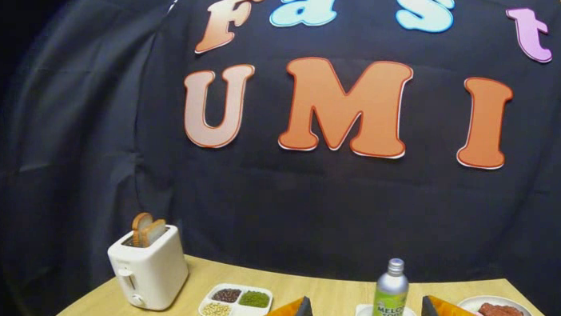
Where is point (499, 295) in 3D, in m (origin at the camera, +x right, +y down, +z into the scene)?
(0.531, 0.401, 0.400)

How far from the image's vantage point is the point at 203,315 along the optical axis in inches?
18.51

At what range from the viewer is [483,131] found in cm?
56.0

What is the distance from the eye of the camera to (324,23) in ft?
2.341

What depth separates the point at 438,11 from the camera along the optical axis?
0.581 meters

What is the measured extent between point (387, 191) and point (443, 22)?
2.043ft

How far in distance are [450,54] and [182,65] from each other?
923mm

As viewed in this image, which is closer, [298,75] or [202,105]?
[298,75]

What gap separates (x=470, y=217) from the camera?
582mm

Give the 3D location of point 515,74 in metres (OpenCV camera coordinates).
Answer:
(0.645, -0.329, 0.505)

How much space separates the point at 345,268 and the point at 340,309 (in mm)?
235

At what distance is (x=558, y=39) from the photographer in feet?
1.364

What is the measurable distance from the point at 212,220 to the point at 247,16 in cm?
83.3

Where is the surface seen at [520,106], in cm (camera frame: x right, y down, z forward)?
(65.8, -21.3, 50.8)

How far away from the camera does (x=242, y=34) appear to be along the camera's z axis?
2.694 ft

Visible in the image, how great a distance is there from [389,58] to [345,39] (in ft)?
0.486

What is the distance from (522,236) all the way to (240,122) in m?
0.995

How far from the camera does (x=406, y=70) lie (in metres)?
0.629

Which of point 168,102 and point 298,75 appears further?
point 168,102

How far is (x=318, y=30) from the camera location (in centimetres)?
72.1
